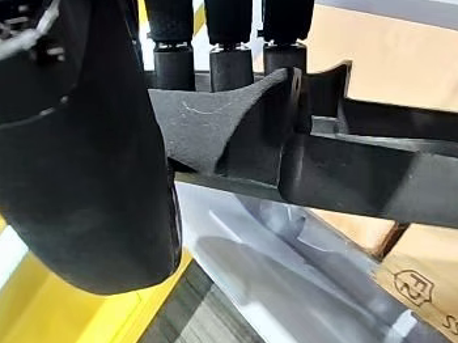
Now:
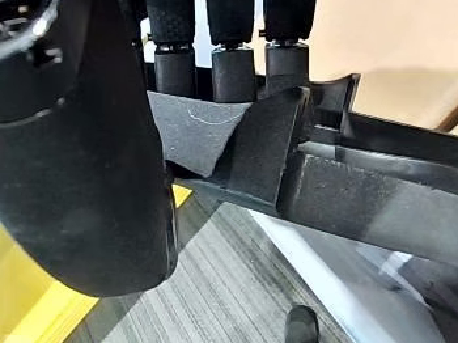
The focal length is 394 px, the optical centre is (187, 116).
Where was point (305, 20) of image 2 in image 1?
on the gripper
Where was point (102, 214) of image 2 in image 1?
on the gripper
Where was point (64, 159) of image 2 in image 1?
on the gripper
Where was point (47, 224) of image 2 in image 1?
on the gripper
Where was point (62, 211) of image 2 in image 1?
on the gripper
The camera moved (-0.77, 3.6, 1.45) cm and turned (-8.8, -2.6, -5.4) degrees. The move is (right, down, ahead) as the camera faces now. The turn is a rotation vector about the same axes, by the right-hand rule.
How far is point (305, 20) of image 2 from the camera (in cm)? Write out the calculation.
In image 1: it moves with the camera, so can't triangulate
Depth: about 12.3 cm
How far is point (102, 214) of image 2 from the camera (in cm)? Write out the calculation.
In image 1: it moves with the camera, so can't triangulate
Depth: about 6.6 cm
